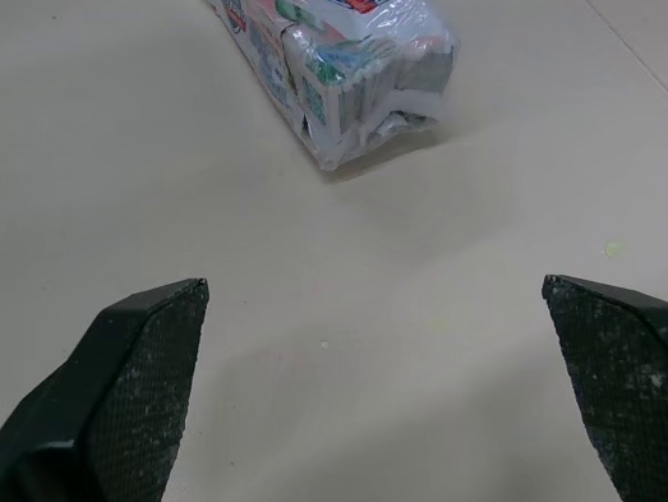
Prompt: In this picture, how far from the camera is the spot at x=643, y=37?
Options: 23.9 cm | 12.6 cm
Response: 23.9 cm

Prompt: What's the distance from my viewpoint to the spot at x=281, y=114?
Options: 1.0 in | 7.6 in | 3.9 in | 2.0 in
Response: 7.6 in

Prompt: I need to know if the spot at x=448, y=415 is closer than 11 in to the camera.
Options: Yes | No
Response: Yes

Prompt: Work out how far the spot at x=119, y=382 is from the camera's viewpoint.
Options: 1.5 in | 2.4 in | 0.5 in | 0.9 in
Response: 2.4 in

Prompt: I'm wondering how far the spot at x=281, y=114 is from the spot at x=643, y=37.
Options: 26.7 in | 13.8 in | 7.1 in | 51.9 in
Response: 7.1 in

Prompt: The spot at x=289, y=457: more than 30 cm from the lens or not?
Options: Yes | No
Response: No

